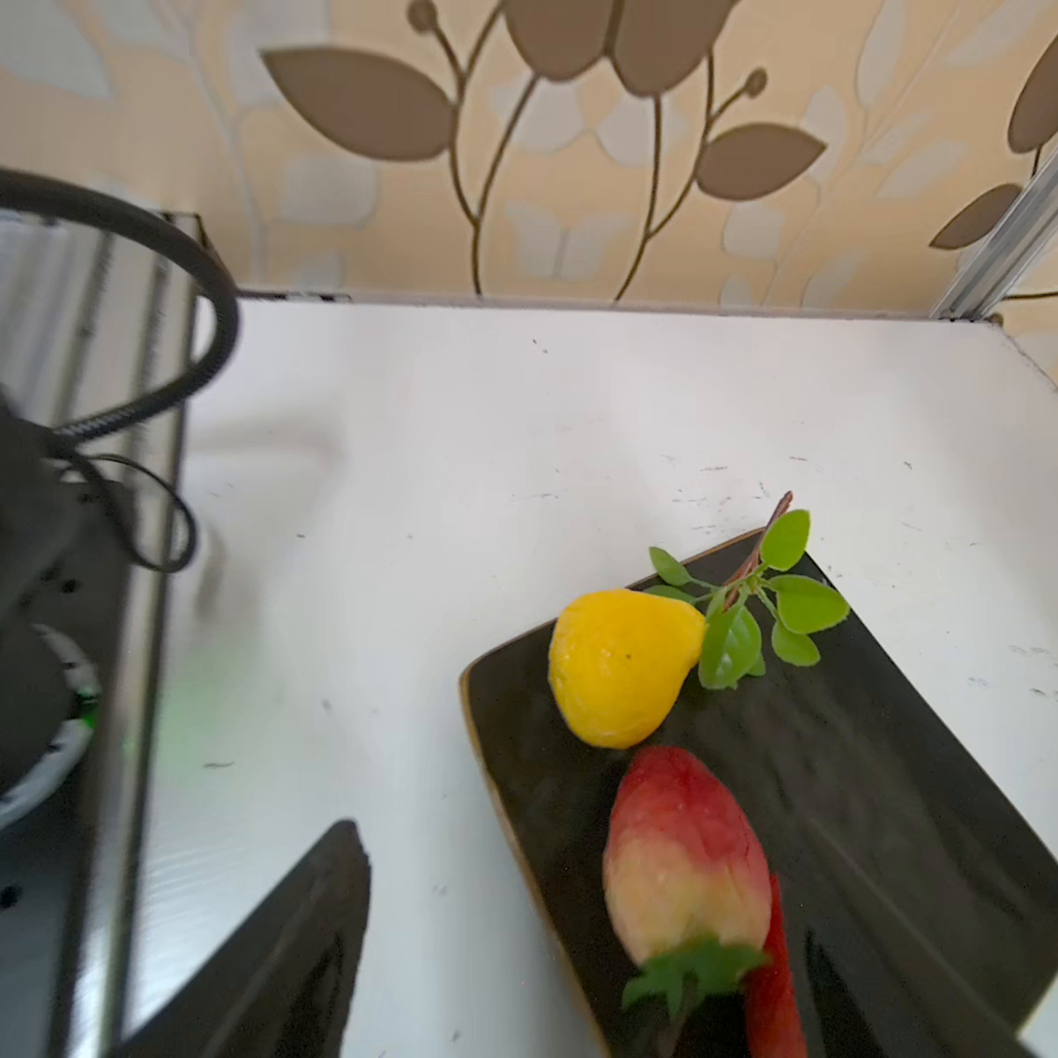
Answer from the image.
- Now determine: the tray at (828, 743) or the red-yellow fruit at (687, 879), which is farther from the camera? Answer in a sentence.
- Looking at the tray at (828, 743) and the red-yellow fruit at (687, 879), the one further back is the tray.
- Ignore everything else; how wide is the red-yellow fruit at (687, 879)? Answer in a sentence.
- In reality, the red-yellow fruit at (687, 879) is 5.2 cm wide.
